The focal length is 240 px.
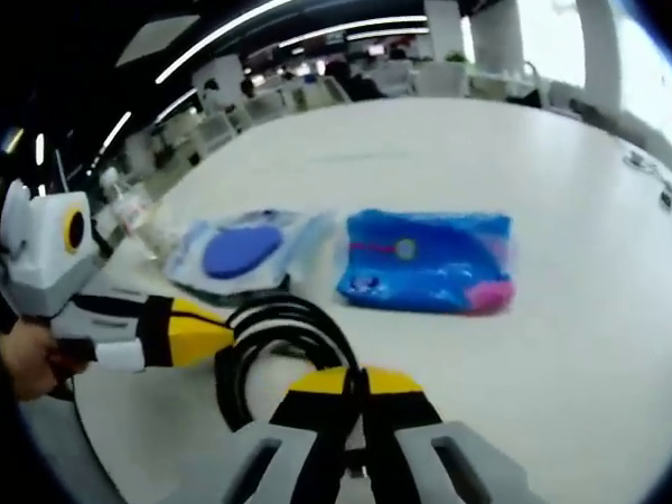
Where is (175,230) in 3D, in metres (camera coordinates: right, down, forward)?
(-0.231, -0.034, 0.285)

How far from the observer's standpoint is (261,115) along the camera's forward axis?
2.411 m

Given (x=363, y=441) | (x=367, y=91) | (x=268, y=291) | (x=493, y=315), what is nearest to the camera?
(x=363, y=441)

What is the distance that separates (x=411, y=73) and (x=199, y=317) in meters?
2.992

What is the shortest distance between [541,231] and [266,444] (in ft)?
0.883

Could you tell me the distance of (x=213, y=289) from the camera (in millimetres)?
205

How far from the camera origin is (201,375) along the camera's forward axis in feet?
0.511

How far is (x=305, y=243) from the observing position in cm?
19.8

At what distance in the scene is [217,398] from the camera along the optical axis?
0.130m

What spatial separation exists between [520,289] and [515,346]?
0.049 meters

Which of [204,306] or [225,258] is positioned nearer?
[204,306]

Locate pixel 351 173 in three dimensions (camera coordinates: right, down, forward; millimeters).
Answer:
(21, -114, 331)

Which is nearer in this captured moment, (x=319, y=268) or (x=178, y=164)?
(x=319, y=268)

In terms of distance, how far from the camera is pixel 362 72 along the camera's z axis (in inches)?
83.66

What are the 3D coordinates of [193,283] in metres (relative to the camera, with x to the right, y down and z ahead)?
(-0.153, 0.032, 0.219)

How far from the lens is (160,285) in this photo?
26.2 centimetres

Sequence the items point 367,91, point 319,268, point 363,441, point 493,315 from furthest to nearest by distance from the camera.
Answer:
1. point 367,91
2. point 319,268
3. point 493,315
4. point 363,441

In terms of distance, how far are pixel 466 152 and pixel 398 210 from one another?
193mm

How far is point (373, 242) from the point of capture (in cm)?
18.3

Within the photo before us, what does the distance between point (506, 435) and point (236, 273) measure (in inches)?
10.01

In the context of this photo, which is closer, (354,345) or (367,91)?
(354,345)

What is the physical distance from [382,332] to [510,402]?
0.329ft

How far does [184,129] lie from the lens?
3.885m
